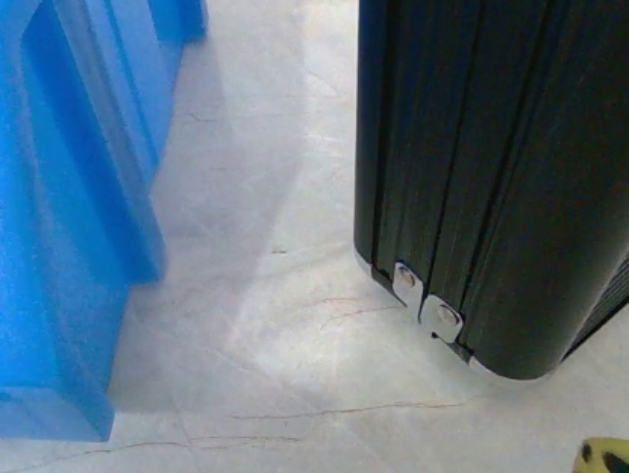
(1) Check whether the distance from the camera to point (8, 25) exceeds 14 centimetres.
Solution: no
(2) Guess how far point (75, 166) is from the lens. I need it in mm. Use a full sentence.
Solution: From where the picture was taken, point (75, 166) is about 142 millimetres away.
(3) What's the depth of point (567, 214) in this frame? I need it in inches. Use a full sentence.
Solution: Looking through the camera, point (567, 214) is about 4.1 inches away.
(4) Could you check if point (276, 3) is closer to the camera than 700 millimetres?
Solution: yes
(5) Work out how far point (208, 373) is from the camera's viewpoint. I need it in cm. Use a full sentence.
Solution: The z-distance from the camera to point (208, 373) is 17.2 centimetres.
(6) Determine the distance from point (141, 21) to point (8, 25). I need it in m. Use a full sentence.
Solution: The distance from point (141, 21) to point (8, 25) is 0.108 metres.
